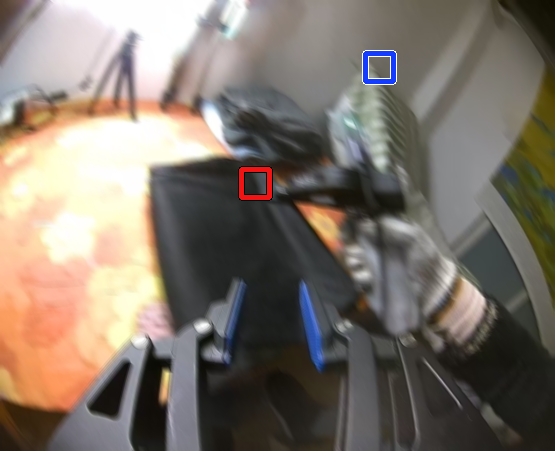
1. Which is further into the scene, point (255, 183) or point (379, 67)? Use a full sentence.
Seen from the camera, of point (255, 183) and point (379, 67) the further one is point (379, 67).
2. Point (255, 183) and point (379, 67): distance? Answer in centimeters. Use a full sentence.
Measured in 3D, the distance from point (255, 183) to point (379, 67) is 84.3 centimetres.
